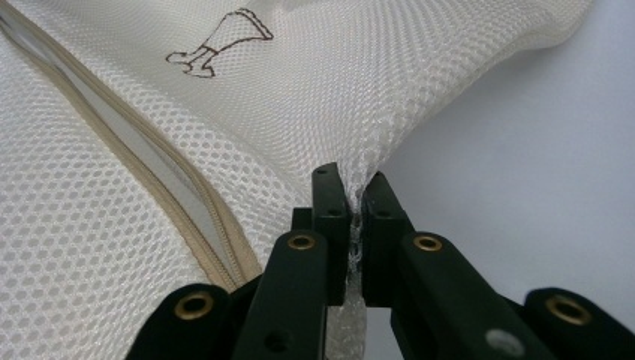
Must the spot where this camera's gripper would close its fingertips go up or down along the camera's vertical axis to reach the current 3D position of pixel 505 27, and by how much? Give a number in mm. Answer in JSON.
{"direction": "up", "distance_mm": 65}

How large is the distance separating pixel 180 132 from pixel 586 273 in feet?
0.604

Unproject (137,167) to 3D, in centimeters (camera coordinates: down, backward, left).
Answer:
(-0.5, -14.4, 8.0)

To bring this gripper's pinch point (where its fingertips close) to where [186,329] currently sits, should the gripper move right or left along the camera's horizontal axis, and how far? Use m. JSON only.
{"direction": "left", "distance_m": 0.029}

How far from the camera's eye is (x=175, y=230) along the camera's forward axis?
12.3 cm

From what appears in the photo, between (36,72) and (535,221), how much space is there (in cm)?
29.0

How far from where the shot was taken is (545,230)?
15.4cm

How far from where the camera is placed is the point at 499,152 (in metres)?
0.180

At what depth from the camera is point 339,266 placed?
0.261 feet

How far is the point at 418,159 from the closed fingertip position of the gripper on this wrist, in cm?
9.1

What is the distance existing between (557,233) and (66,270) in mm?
207

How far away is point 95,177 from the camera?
141 mm

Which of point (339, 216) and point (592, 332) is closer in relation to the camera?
point (592, 332)

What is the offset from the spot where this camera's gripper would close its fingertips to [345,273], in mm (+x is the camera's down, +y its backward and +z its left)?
(17, 32, 2)

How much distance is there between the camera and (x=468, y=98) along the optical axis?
0.667ft

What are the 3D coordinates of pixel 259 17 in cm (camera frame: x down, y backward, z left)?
(-12.9, -25.8, 4.5)

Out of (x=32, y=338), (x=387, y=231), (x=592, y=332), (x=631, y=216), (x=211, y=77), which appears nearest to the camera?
(x=592, y=332)

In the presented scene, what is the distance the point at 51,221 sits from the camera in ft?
0.414

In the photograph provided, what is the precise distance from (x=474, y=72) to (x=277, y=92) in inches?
4.83

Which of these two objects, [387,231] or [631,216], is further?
[631,216]

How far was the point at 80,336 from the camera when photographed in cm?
10.7

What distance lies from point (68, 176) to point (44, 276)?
0.047m

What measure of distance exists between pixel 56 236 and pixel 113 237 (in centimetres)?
2.1

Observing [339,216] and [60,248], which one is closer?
[339,216]

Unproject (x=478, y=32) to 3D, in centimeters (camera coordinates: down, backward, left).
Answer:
(-5.5, -12.1, -6.0)

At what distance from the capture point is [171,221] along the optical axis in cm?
12.6

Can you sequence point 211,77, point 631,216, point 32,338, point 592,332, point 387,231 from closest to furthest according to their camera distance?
point 592,332, point 387,231, point 32,338, point 631,216, point 211,77
